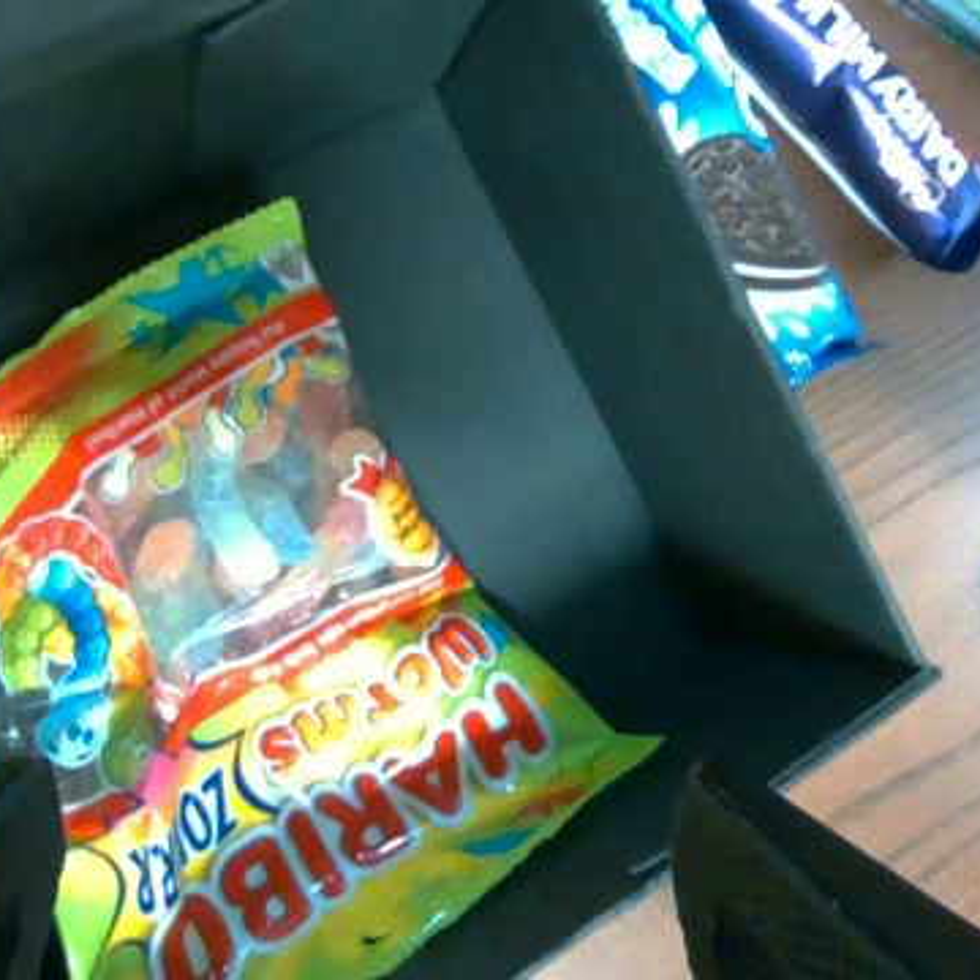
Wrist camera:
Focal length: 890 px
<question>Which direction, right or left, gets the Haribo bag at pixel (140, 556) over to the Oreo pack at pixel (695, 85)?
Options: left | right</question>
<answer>right</answer>
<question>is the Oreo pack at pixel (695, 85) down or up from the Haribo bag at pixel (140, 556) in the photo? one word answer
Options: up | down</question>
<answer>up</answer>
